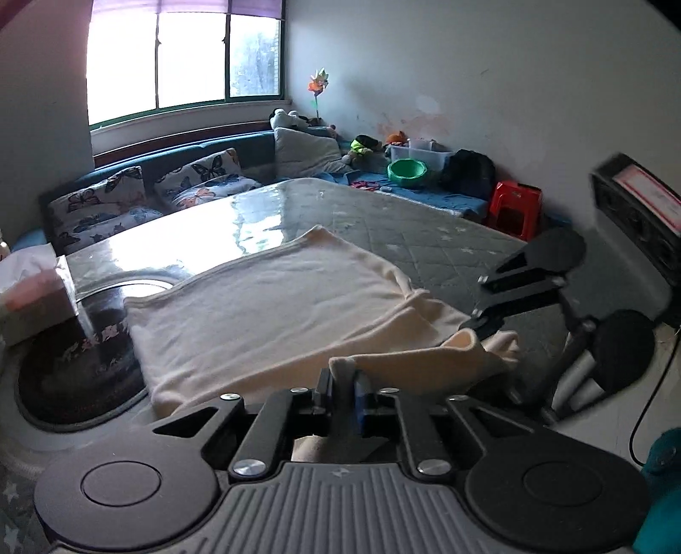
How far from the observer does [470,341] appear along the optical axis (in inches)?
7.44

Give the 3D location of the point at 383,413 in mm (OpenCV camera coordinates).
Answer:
(14, 40, 106)

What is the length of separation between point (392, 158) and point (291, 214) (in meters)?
1.820

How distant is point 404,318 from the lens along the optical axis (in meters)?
0.258

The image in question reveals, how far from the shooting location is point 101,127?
1.679 metres

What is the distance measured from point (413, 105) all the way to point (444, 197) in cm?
89.0

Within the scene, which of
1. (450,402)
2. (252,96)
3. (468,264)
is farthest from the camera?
(252,96)

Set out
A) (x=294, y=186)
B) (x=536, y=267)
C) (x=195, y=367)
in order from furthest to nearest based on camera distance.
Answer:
(x=294, y=186) > (x=195, y=367) > (x=536, y=267)

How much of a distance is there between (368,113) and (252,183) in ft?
4.058

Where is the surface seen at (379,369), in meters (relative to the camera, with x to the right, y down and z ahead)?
(0.018, 0.036, 0.162)

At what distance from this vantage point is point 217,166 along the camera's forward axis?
5.877 feet

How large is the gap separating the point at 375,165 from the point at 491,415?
7.850 ft

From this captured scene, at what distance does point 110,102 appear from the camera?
1.657 m

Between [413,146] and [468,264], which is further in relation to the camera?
[413,146]

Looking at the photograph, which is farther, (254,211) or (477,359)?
(254,211)

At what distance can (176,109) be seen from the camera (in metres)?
2.115

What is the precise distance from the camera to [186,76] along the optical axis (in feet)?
6.675

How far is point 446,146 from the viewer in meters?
2.030

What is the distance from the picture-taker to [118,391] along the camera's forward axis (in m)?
0.211

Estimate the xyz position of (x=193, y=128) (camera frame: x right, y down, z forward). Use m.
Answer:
(-1.299, -1.477, 2.222)

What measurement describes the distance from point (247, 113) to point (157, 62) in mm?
1057

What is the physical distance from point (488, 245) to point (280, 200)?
410mm

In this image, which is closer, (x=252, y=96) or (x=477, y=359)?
(x=477, y=359)
